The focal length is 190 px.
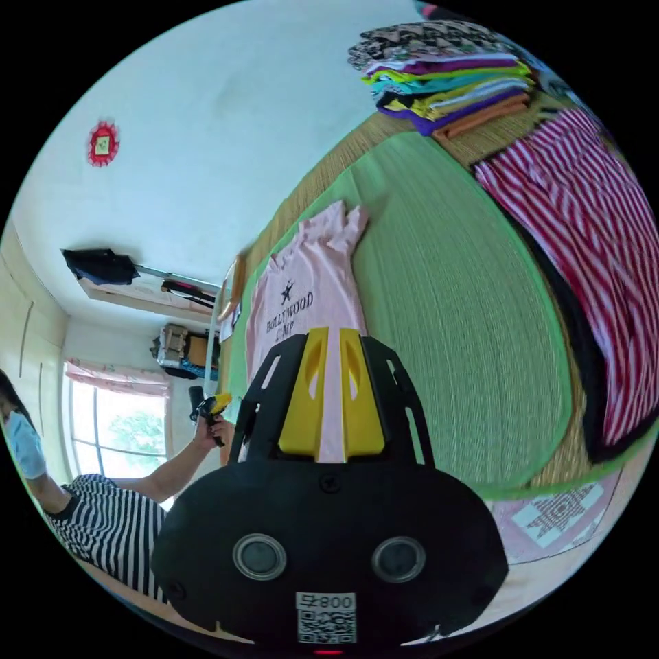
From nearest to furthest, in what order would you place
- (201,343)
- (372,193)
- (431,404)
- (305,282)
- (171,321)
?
1. (431,404)
2. (372,193)
3. (305,282)
4. (171,321)
5. (201,343)

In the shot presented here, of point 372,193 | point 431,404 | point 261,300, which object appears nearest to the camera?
point 431,404

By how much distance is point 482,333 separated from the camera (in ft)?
0.676

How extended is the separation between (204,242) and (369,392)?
150.2 cm

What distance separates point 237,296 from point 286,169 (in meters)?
0.794

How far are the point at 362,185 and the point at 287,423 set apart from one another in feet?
1.918

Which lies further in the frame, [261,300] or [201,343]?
[201,343]

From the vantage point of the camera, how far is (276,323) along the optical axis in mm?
666

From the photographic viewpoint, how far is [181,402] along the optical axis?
8.985ft

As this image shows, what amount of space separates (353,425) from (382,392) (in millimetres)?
19

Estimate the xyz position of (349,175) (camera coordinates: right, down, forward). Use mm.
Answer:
(52, -504, 492)

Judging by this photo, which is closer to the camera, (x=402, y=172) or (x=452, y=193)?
(x=452, y=193)

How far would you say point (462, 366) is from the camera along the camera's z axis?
0.220 m

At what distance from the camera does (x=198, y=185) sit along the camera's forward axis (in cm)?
67.0

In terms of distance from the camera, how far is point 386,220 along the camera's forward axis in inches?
14.11

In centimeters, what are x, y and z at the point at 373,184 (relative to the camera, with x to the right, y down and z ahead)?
(10.4, -38.6, 40.5)

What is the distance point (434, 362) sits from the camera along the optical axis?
0.821ft

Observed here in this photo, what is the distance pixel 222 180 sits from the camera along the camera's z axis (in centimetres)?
69.5

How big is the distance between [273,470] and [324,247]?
1.778 ft

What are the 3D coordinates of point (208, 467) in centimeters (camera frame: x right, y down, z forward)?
(-234.1, 249.5, 266.5)

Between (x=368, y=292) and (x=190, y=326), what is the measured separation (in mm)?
3034

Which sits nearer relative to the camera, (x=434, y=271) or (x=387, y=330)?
(x=434, y=271)

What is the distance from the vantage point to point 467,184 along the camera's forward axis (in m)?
0.224
